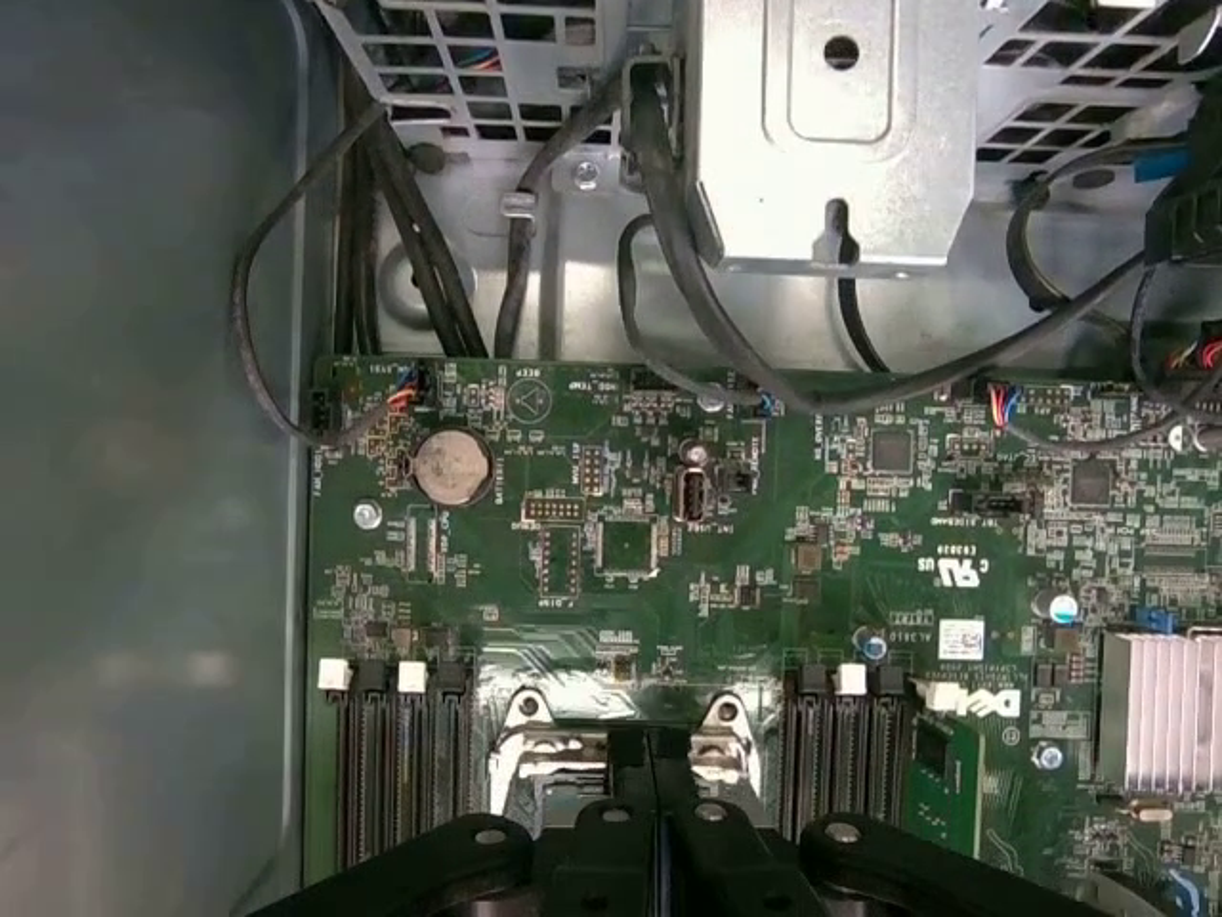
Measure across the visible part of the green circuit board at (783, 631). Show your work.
Actual size ≈ 22.4 cm
Edge pixels: (310, 616), (1098, 641)
Size in pixels = √((1098 - 310)² + (641 - 616)²) = 788 px
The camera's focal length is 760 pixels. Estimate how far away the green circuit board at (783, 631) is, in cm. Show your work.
Distance from the camera = focal length · actual size / size in pixels = 760 · 22.4 / 788 = 21.6 cm
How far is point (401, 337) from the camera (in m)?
0.226
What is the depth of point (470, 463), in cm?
20.4
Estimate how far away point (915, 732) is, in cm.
20.4
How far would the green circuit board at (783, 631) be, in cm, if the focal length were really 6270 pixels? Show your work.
Distance from the camera = focal length · actual size / size in pixels = 6270 · 22.4 / 788 = 178.2 cm
